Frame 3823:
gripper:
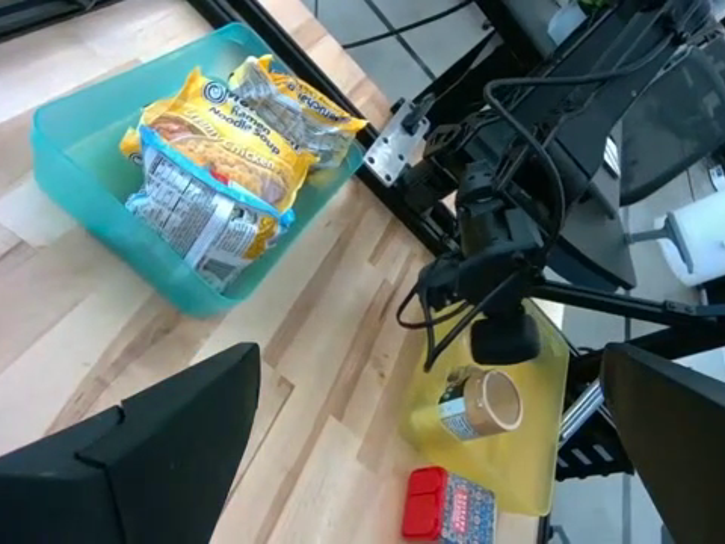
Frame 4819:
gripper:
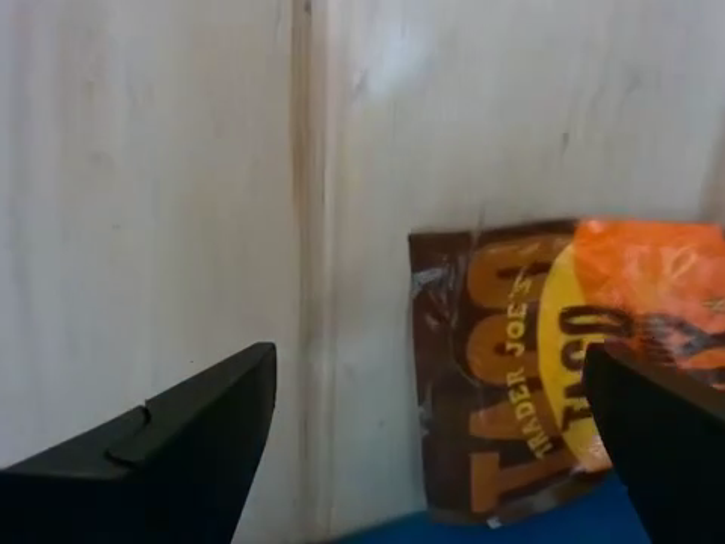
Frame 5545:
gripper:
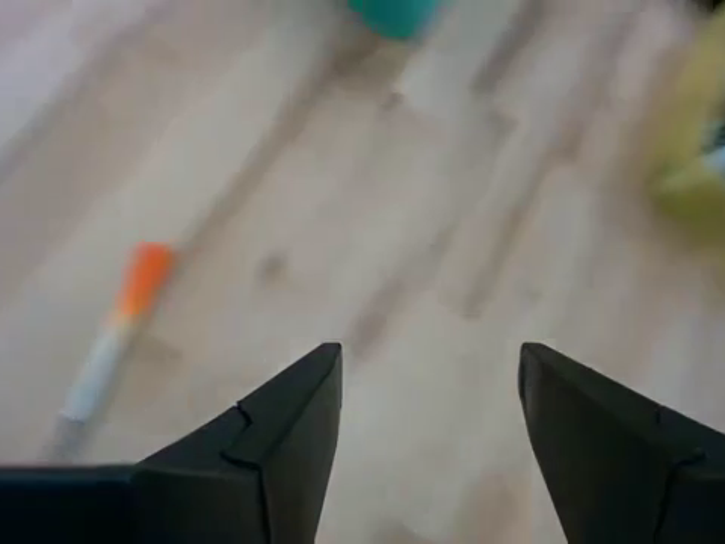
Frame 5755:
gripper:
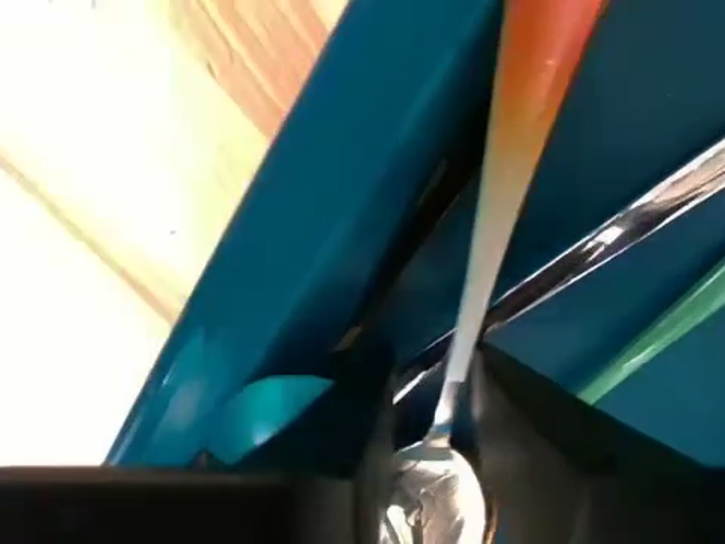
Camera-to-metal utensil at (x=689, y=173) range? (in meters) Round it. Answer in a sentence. In camera coordinates, the metal utensil at (x=689, y=173) has a depth of 0.09 metres.
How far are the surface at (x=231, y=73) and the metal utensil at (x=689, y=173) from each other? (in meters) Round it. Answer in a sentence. A straight line from the surface at (x=231, y=73) to the metal utensil at (x=689, y=173) would be 0.10 metres long.
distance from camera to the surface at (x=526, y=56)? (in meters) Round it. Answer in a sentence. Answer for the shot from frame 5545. Judging by eye, the surface at (x=526, y=56) is 0.39 metres from the camera.
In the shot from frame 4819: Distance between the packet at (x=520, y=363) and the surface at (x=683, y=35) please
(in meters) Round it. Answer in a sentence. From the packet at (x=520, y=363) to the surface at (x=683, y=35) it is 0.08 metres.
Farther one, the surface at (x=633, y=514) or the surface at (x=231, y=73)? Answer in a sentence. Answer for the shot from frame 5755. Of the two, the surface at (x=633, y=514) and the surface at (x=231, y=73), the farther is the surface at (x=231, y=73).
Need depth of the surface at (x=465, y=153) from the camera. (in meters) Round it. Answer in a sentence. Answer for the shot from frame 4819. The scene depth at the surface at (x=465, y=153) is 0.11 metres.
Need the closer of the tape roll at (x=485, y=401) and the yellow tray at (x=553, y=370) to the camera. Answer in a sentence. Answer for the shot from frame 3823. Measured from the camera, the closer of the tape roll at (x=485, y=401) and the yellow tray at (x=553, y=370) is the tape roll.
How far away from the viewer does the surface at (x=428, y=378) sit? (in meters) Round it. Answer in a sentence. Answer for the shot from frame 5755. The distance between the lens and the surface at (x=428, y=378) is 0.11 metres.
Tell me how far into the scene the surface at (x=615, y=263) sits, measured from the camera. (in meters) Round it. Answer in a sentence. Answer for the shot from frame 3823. The camera is separated from the surface at (x=615, y=263) by 1.04 metres.
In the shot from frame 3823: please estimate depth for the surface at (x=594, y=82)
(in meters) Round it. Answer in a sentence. The surface at (x=594, y=82) lies at roughly 0.41 metres from the camera.
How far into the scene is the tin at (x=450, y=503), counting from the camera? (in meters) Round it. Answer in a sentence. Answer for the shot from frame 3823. The distance between the lens and the tin at (x=450, y=503) is 0.45 metres.
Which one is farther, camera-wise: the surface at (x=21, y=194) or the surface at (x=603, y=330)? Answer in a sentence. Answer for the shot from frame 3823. Between the surface at (x=21, y=194) and the surface at (x=603, y=330), the object deeper in the scene is the surface at (x=603, y=330).
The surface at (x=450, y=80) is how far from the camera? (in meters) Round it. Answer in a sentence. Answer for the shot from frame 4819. Judging by eye, the surface at (x=450, y=80) is 0.10 metres from the camera.
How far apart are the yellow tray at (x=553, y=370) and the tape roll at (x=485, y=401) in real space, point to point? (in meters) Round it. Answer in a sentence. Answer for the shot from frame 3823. The estimated distance from the tape roll at (x=485, y=401) to the yellow tray at (x=553, y=370) is 0.24 metres.
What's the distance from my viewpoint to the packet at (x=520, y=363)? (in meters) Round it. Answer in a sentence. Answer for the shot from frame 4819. Relative to the camera, the packet at (x=520, y=363) sits at a depth of 0.12 metres.
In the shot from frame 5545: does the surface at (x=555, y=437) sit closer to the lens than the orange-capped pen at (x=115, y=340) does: yes
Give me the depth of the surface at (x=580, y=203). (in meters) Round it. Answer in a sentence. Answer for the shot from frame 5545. The surface at (x=580, y=203) sits 0.37 metres from the camera.
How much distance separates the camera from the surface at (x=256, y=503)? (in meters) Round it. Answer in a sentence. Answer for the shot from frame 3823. The camera sees the surface at (x=256, y=503) at a depth of 0.38 metres.
